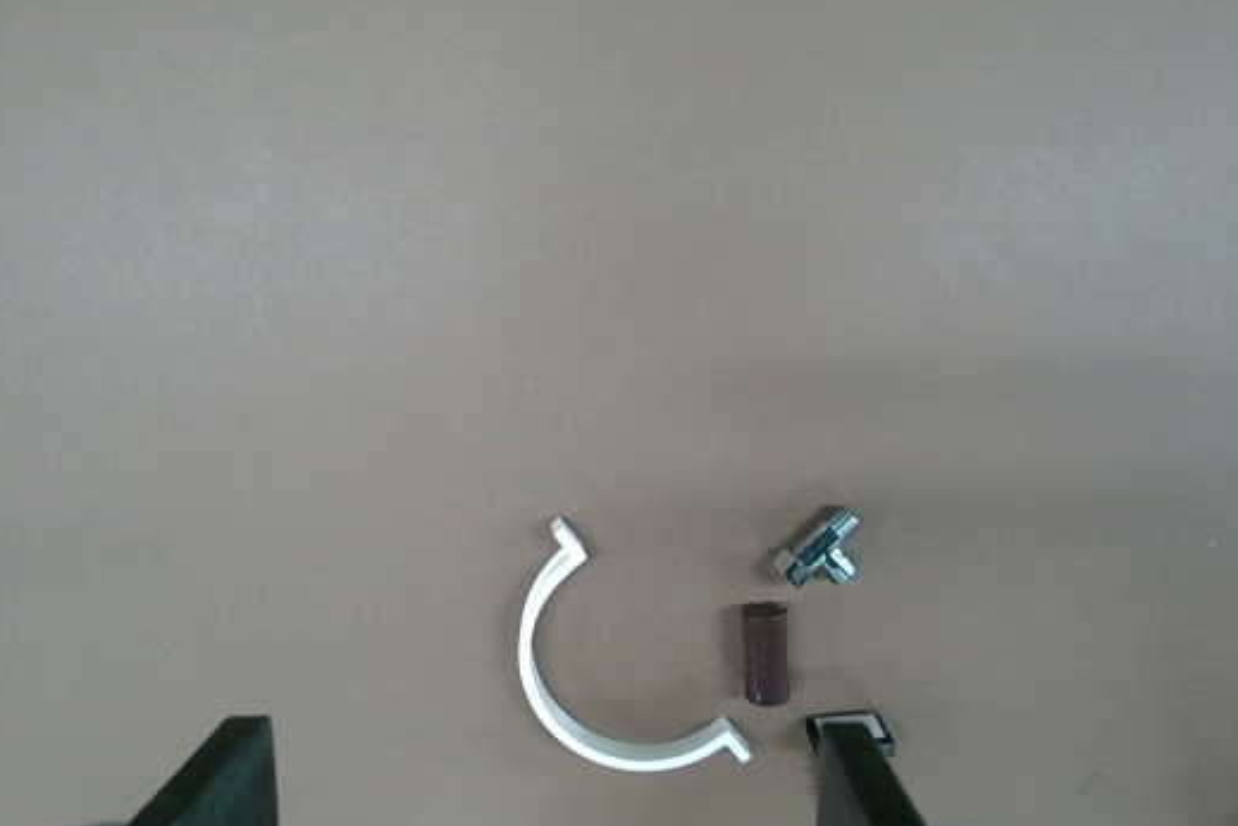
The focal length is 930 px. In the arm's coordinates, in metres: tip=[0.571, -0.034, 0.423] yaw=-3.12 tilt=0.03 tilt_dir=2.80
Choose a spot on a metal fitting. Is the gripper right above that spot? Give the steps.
Metal fitting: pixel (812, 555)
Going straight down, the gripper lands at: (567, 454)
Gap right in the image ~ 0.154 m
Gap up in the image ~ -0.066 m
Image right, in the arm's axes = (cos(yaw), sin(yaw)) = (cos(-3.12), sin(-3.12)) = (-1.000, -0.022)
Image up, in the arm's axes = (-sin(yaw), cos(yaw)) = (0.022, -1.000)
Move = gap right * image right + gap up * image up = 0.154 * (-1.000, -0.022) + (-0.066) * (0.022, -1.000) = (-0.155, 0.063) m
Goal = tip + move = (0.571, -0.034) + (-0.155, 0.063) = (0.416, 0.029) m
Distance to move = sqrt((-0.155)**2 + 0.063**2) = 0.167 m
Lined up (within 0.02 m)? 0.167 >= 0.02, so no
